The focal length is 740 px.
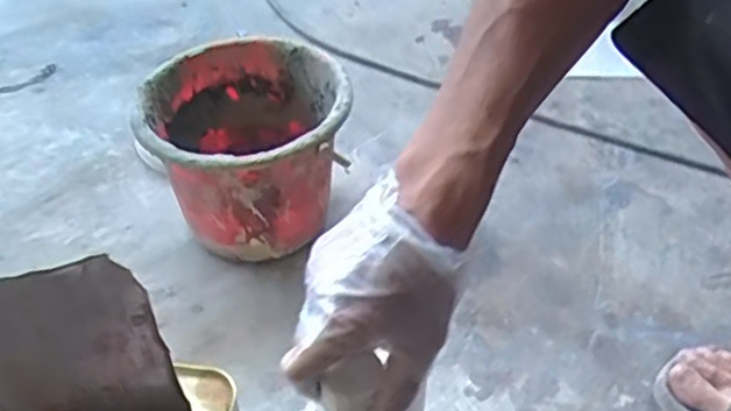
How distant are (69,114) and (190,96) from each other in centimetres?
27.9

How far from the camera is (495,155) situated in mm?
426

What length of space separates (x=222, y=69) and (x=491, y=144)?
0.481 m

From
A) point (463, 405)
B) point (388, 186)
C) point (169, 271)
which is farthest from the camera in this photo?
point (169, 271)

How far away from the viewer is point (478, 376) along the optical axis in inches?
27.29

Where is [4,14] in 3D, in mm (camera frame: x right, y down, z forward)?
(-606, -321, 1197)

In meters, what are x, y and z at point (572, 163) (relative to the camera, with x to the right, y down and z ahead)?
(0.240, -0.049, 0.901)

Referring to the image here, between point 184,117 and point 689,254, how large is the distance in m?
0.552

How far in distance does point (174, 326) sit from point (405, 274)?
0.384m

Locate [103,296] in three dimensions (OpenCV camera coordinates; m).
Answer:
(-0.112, 0.039, 0.306)

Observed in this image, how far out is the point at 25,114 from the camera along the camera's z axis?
3.250 feet

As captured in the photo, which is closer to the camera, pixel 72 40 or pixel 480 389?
pixel 480 389

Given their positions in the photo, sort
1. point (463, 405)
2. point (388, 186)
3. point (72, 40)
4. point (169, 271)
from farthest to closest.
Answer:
1. point (72, 40)
2. point (169, 271)
3. point (463, 405)
4. point (388, 186)

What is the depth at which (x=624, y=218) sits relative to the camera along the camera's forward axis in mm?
840

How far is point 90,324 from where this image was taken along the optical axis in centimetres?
31.1

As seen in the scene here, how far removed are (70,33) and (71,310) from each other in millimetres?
953

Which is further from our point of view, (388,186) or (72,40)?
(72,40)

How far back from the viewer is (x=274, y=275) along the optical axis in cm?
79.3

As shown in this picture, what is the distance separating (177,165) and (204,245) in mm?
154

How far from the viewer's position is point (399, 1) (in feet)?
3.917

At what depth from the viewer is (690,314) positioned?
0.746 meters

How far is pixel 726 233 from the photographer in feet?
2.682

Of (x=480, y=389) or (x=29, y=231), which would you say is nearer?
(x=480, y=389)
